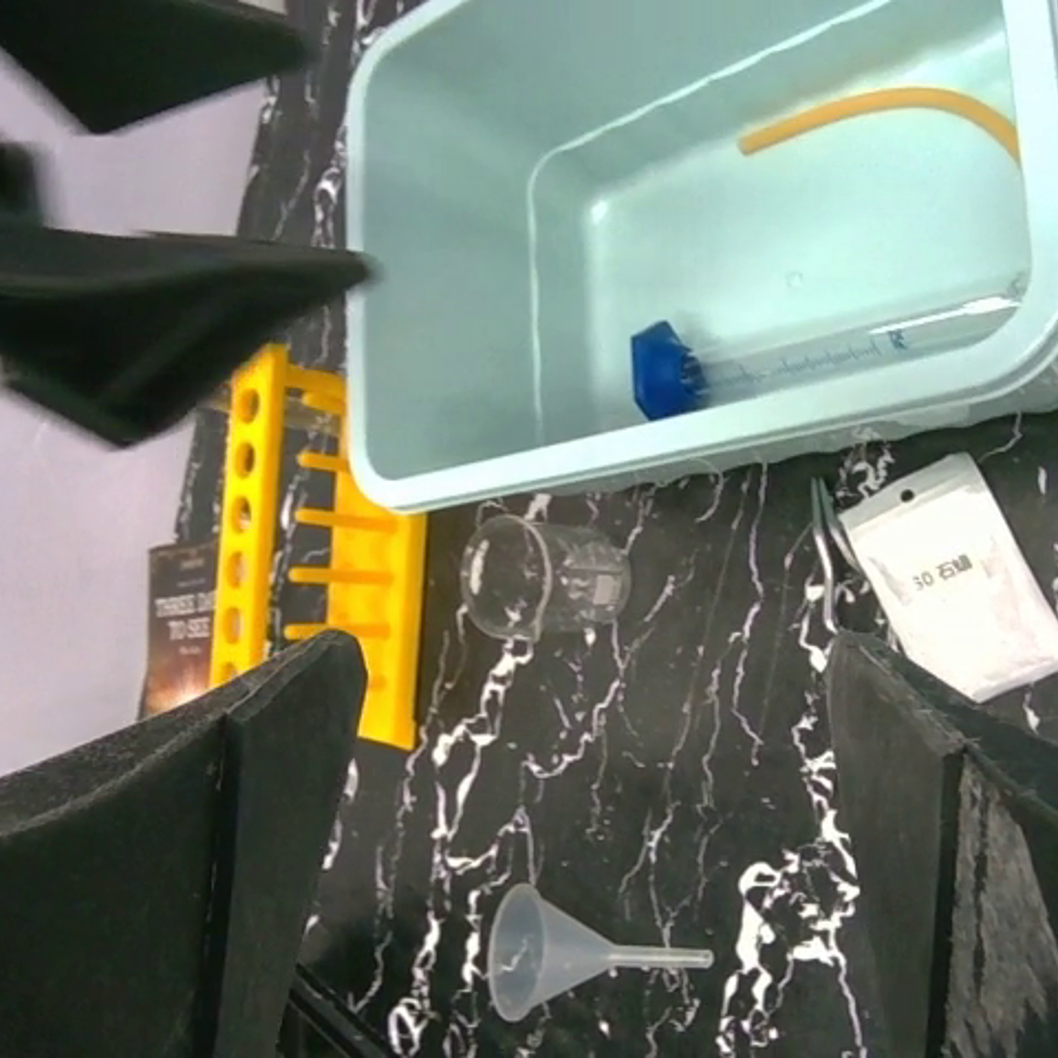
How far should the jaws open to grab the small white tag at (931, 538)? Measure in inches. 2.3
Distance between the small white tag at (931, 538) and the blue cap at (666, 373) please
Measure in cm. 13.9
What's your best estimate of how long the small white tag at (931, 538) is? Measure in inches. 3.7
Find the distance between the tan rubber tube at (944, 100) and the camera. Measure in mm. 406
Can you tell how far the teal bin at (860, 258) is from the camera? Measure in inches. 16.8
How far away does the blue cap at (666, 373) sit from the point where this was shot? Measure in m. 0.438
